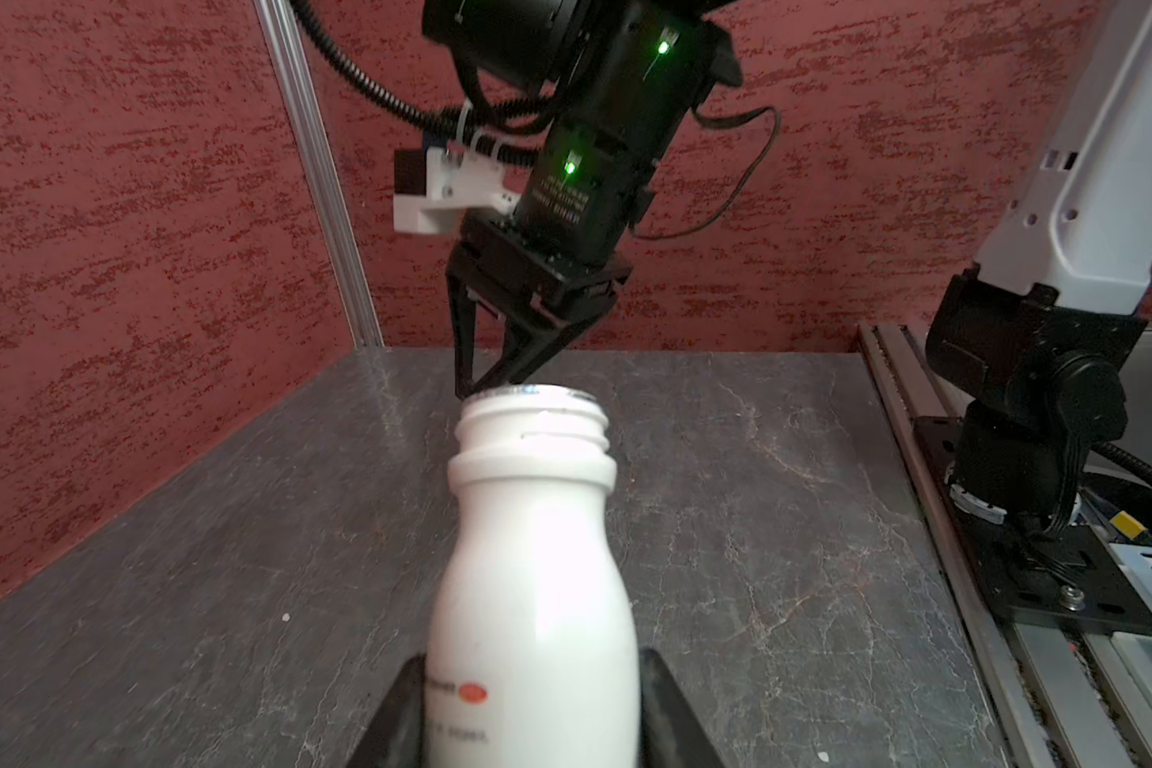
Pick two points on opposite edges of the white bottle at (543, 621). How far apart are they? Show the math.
Physical span ~ 3.1 cm
Endpoints: (431, 621), (633, 621)
Apparent span = 633 - 431 = 202 px
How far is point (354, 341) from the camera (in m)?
0.91
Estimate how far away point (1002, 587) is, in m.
0.31
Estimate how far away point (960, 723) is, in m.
0.26
